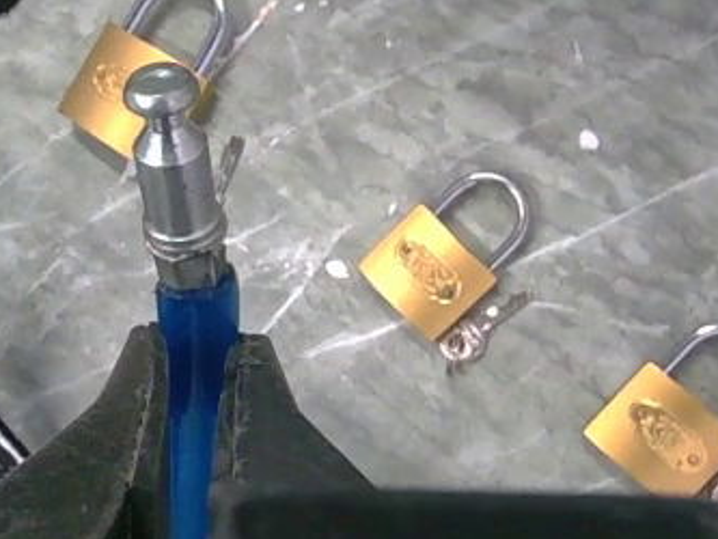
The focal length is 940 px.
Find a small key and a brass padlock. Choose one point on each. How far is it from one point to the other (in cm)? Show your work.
Small key: pixel (466, 341), depth ≈ 31.7 cm
Brass padlock: pixel (91, 104), depth ≈ 34.8 cm
Offset in the image plane ≈ 15.7 cm
Depth offset = 34.8 − 31.7 = 3.1 cm
Total distance = √(offset in the image plane² + depth offset²) = √(15.7² + 3.1²) = 16.0 cm
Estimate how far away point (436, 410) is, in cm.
31.9
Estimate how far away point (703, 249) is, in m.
0.30
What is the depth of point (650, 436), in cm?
29.0
